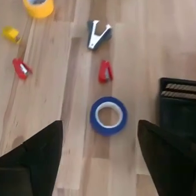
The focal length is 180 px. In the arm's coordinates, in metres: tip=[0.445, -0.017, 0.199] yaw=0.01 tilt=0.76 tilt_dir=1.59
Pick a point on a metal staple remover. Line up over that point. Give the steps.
Metal staple remover: pixel (94, 39)
Spot straight below the gripper: (93, 155)
Offset right in the picture ≈ 0.004 m
Offset up in the picture ≈ 0.213 m
Picture right, in the arm's axes = (cos(yaw), sin(yaw)) = (cos(0.01), sin(0.01)) = (1.000, 0.010)
Picture up, in the arm's axes = (-sin(yaw), cos(yaw)) = (-0.010, 1.000)
Move = offset right × picture right + offset up × picture up = 0.004 × (1.000, 0.010) + 0.213 × (-0.010, 1.000) = (0.002, 0.213) m
New position = tip + move = (0.445, -0.017) + (0.002, 0.213) = (0.447, 0.196) m
Length of the move = √(0.002² + 0.213²) = 0.213 m
Lined up before the move (within 0.02 m)? 0.213 ≥ 0.02, so no
